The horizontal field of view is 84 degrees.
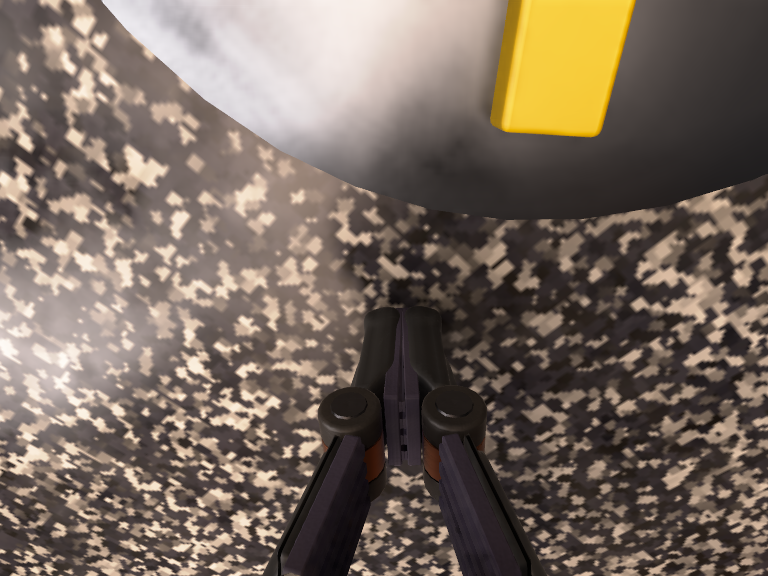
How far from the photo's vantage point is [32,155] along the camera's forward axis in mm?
123

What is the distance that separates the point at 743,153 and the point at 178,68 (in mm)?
80

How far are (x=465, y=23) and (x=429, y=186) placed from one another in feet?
0.069

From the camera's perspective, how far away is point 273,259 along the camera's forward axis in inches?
5.33

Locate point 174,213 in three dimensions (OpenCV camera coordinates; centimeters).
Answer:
(-6.4, -2.3, 13.0)

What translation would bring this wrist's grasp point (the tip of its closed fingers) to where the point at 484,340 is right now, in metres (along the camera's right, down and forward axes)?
(0.029, -0.005, 0.012)

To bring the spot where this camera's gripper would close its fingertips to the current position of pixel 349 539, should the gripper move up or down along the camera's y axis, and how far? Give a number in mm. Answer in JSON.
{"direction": "down", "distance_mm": 28}

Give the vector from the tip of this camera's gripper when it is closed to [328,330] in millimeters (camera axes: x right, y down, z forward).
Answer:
(-25, -9, 12)

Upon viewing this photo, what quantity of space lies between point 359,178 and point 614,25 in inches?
1.42

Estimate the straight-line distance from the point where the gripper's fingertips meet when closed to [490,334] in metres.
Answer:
0.033

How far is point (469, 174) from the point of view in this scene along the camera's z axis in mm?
62

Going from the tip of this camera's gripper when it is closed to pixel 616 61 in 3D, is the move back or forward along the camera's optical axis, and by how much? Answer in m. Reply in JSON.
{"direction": "back", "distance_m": 0.088}

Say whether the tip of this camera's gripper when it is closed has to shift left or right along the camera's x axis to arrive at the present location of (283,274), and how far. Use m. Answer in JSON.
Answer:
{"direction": "left", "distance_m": 0.039}

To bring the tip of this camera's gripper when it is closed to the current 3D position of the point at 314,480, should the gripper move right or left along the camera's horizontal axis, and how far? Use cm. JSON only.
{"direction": "left", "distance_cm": 2.0}

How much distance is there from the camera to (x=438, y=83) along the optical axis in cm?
5.5

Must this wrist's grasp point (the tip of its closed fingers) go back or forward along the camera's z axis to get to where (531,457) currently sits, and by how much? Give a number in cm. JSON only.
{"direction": "forward", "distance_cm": 3.6}

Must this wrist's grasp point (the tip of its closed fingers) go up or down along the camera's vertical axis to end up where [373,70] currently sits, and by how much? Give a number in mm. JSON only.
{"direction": "up", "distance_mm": 51}

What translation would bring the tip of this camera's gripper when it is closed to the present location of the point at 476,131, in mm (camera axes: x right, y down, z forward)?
(6, -44, -77)

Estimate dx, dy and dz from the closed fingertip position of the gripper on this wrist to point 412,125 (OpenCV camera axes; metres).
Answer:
(-0.002, -0.045, -0.076)

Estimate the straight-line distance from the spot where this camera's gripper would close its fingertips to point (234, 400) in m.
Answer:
0.071
